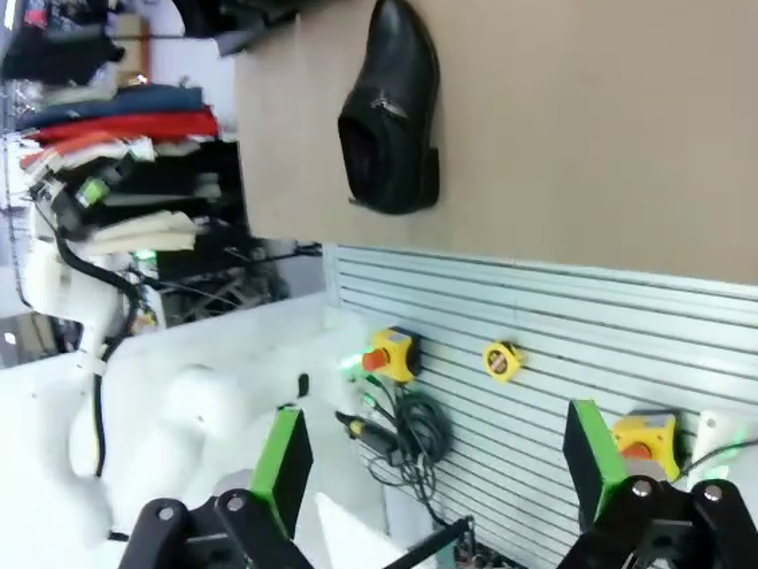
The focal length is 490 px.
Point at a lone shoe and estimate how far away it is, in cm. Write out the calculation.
Location: (392, 105)
Edges: (344, 104), (435, 104)
Size in pixels = 435 - 344 = 91 px
Physical size ≈ 10.4 cm
Distance = focal length * physical size / size in pixels = 490 * 10.4 / 91 = 56.0 cm
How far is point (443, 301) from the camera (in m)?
0.819
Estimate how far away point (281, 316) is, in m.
2.090
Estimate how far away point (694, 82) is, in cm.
34.0
